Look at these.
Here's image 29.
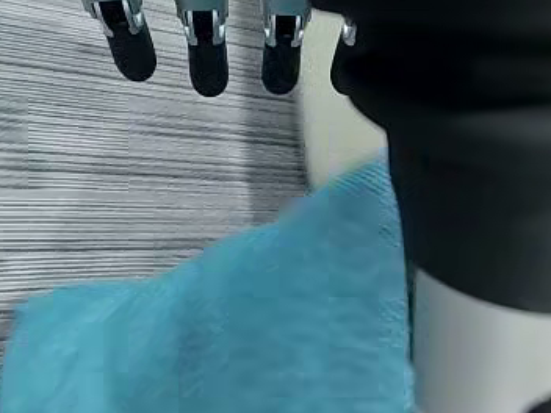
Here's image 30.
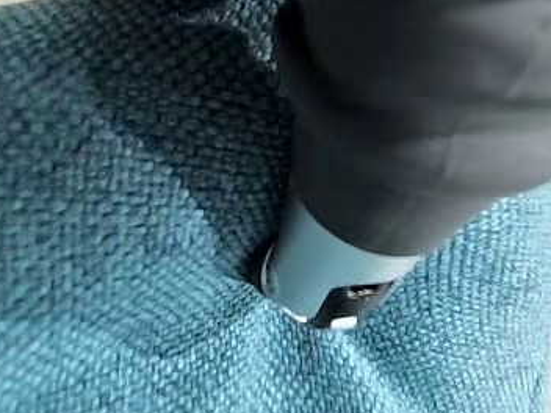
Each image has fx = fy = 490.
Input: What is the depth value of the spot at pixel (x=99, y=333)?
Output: 9.4 cm
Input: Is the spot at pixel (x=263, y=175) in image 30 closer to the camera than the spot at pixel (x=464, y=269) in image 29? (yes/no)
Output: no
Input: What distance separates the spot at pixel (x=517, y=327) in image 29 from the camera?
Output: 7.1 cm
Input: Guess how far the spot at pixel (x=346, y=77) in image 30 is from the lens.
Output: 6.4 cm
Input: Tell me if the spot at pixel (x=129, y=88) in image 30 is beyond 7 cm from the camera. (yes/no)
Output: yes
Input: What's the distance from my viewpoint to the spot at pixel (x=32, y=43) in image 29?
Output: 57.4 cm
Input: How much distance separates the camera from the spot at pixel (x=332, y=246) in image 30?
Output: 8.6 cm
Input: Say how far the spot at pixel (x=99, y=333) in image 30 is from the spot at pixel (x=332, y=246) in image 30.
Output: 4.9 cm
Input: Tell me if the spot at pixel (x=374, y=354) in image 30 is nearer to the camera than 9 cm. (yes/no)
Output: no
